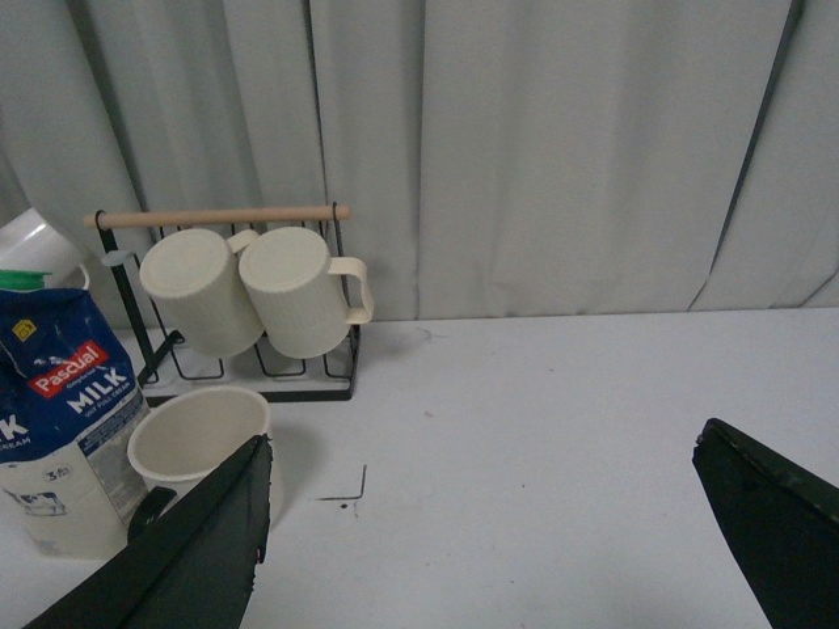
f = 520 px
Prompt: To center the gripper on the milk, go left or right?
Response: left

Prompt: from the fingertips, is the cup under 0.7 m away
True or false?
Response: true

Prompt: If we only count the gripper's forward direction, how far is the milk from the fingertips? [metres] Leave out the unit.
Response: 0.167

